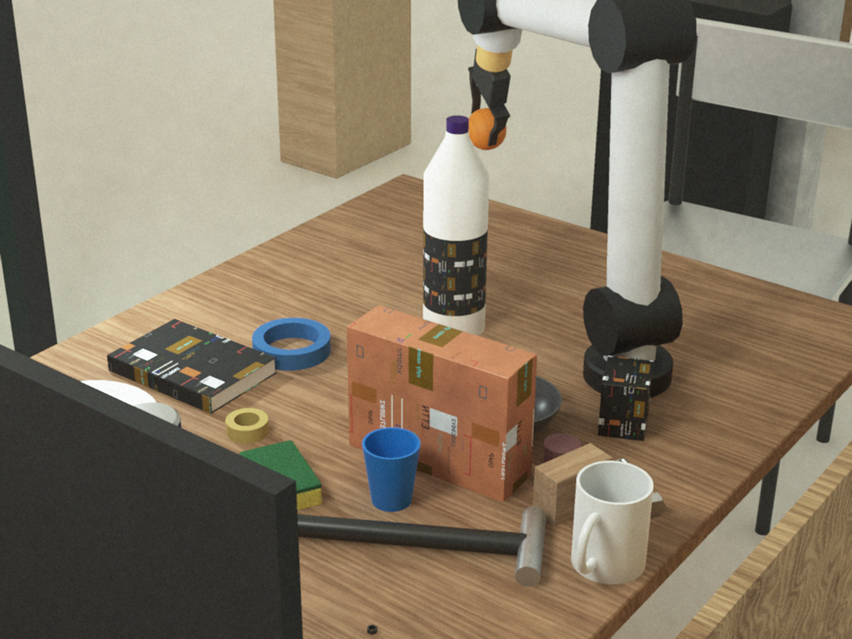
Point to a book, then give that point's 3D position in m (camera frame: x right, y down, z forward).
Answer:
(192, 365), at (-0.308, 0.060, 1.864)

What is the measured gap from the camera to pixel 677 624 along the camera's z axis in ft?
8.15

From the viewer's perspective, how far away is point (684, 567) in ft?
8.61

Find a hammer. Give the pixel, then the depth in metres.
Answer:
[441, 537], 1.544 metres

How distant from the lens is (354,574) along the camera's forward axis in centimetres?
151.9

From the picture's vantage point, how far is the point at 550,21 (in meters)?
1.80

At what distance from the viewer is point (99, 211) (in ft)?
13.27

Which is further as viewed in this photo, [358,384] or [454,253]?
[454,253]

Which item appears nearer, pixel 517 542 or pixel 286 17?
pixel 517 542

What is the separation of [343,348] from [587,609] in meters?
0.62

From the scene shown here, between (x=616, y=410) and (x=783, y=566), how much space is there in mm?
476

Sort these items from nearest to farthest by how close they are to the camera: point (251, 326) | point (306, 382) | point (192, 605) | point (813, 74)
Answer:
point (192, 605), point (306, 382), point (251, 326), point (813, 74)

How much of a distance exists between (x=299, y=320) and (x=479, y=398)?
1.507ft

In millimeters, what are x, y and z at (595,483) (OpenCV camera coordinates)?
(184, 177, 1535)

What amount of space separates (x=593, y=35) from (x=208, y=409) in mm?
668

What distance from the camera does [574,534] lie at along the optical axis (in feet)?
4.99

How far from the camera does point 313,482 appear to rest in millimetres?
1620

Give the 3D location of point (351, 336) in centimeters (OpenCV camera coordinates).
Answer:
(-8.7, 2.0, 166.4)

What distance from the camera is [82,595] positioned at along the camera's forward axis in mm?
1095
